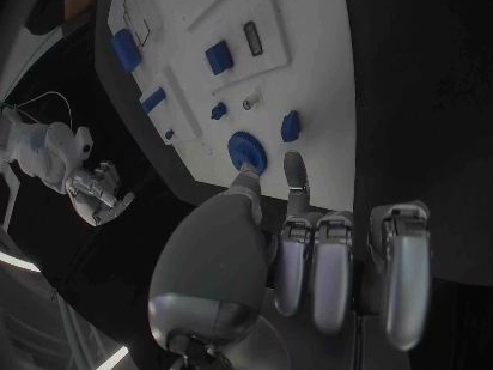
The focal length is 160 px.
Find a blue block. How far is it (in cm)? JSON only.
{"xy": [219, 55], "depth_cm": 12.5}
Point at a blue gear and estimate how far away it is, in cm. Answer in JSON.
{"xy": [243, 147], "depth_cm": 21.6}
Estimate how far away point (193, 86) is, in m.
0.197
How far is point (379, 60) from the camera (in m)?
0.090
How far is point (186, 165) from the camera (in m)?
0.404
